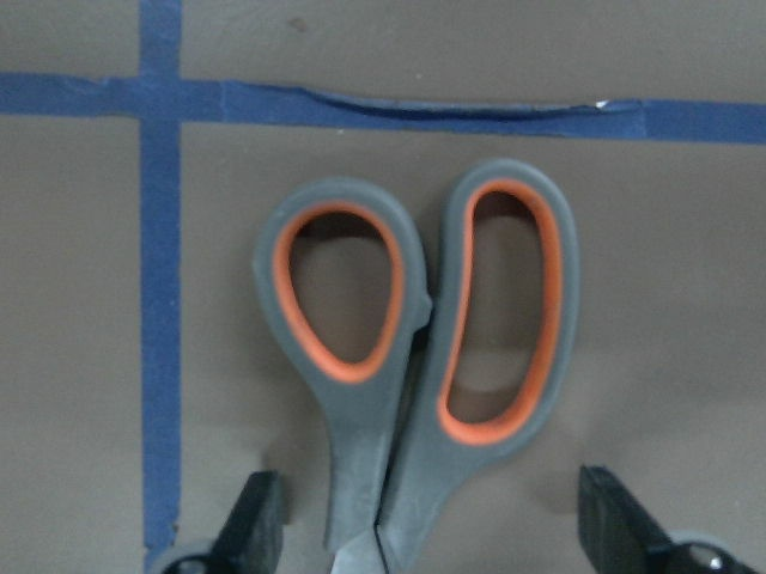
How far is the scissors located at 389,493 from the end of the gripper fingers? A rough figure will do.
2 cm
